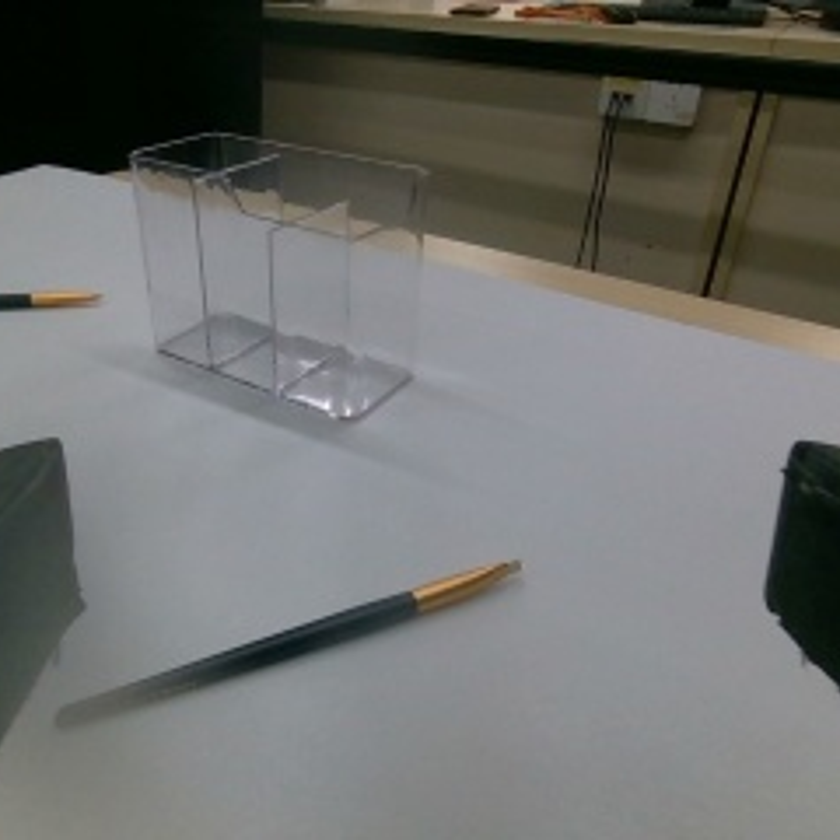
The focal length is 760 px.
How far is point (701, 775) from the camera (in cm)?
19.4
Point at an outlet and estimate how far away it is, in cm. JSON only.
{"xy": [659, 103], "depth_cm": 134.2}
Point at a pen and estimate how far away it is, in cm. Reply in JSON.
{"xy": [344, 624], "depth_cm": 23.1}
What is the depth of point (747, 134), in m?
1.308
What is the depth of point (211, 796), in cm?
18.8
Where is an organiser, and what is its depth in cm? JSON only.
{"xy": [285, 232], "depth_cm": 30.8}
